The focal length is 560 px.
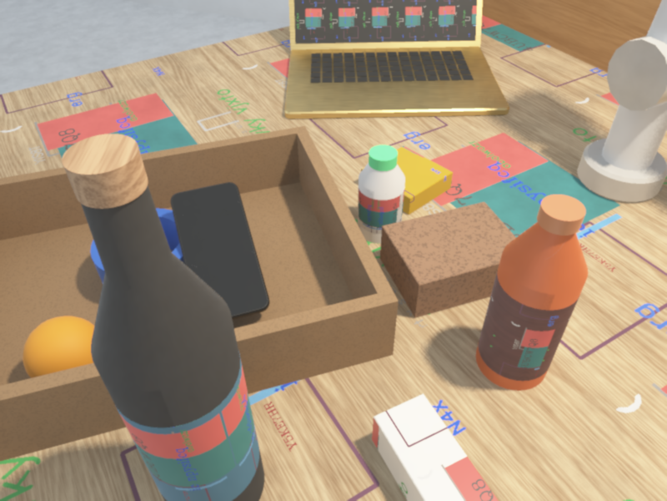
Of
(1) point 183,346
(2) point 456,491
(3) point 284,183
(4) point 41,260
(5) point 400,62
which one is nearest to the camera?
(1) point 183,346

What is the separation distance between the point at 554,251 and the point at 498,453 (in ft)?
0.56

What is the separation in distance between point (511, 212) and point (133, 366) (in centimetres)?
51.5

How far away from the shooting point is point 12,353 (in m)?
0.52

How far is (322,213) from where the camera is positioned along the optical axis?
62.4 cm

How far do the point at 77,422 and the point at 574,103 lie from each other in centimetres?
80.0

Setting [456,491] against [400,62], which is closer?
[456,491]

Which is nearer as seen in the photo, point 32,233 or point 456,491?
point 456,491

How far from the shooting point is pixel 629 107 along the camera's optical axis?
61.9cm

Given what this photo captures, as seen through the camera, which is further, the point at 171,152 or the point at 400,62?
the point at 400,62

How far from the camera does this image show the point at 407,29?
3.233 ft

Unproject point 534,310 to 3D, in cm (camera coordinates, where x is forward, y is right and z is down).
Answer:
(42.0, 15.1, 4.5)

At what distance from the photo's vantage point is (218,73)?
95.3 cm

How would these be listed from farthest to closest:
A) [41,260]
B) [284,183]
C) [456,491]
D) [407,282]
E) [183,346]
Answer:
[284,183] → [41,260] → [407,282] → [456,491] → [183,346]

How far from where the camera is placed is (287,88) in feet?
2.92

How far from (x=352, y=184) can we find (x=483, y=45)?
0.49 m

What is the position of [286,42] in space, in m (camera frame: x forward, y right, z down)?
(1.047, -0.089, -0.391)

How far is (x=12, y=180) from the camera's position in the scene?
603mm

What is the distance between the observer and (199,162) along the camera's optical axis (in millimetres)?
653

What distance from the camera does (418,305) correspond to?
1.768 feet

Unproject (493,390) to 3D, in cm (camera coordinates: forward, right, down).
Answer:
(49.1, 14.1, 12.3)

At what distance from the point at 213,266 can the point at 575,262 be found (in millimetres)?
323

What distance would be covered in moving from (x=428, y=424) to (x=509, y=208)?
13.44 inches
